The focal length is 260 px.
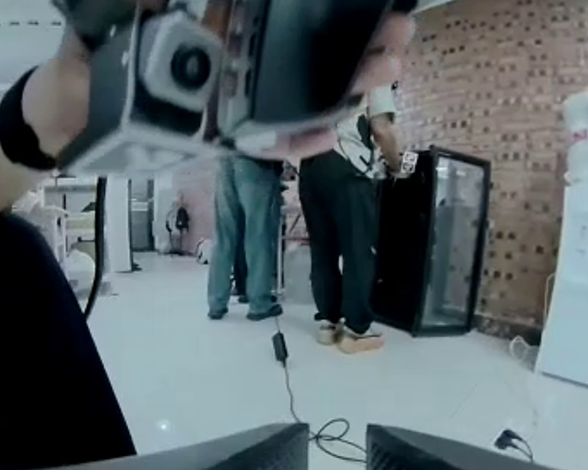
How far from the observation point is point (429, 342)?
1.176 m

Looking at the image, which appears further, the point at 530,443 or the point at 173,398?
the point at 173,398

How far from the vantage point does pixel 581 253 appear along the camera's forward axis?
675 mm

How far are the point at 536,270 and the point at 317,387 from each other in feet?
4.545

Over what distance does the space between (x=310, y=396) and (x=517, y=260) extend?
4.604 feet

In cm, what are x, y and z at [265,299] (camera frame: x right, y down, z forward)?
(-19.1, 41.0, 165.4)

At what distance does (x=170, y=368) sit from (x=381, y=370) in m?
0.877

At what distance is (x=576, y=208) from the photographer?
2.324 ft

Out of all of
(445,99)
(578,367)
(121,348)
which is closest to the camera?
(578,367)

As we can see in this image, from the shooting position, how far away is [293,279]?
2286 millimetres

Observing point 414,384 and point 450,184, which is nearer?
point 414,384

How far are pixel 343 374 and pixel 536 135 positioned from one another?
1.703 metres

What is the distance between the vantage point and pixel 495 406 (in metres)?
0.581

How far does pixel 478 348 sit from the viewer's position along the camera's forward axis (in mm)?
1074

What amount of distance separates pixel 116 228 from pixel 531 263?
13.820 feet

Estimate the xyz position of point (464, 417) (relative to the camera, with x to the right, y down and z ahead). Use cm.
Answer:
(51.8, 54.5, 56.1)

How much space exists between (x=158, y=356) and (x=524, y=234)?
6.699ft

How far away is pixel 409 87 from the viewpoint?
189.0 cm

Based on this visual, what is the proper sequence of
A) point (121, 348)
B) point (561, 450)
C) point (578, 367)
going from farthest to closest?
point (121, 348)
point (578, 367)
point (561, 450)

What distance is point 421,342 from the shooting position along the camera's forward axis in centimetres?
119.1

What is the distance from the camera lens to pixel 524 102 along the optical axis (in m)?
1.193

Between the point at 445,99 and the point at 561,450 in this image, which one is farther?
the point at 445,99

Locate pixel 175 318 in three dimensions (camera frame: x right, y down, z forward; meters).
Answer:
(-0.783, 0.509, 1.597)
